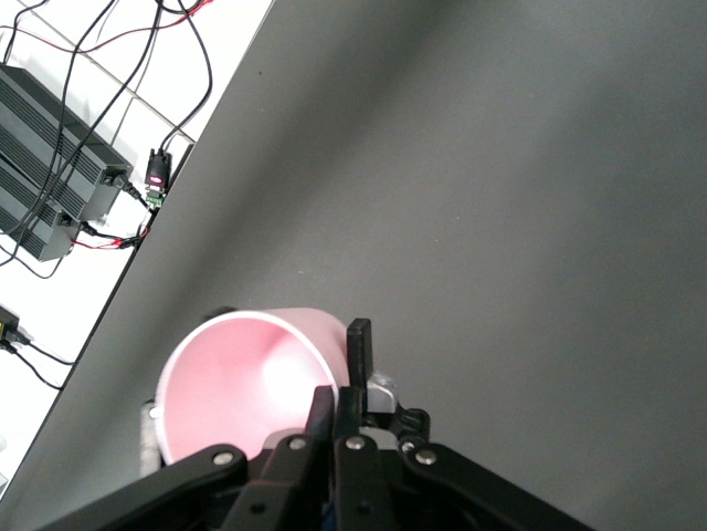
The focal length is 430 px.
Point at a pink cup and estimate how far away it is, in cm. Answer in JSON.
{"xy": [239, 381], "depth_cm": 21.1}
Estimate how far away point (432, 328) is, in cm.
62.1
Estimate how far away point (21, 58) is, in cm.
68.3
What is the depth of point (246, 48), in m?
0.590
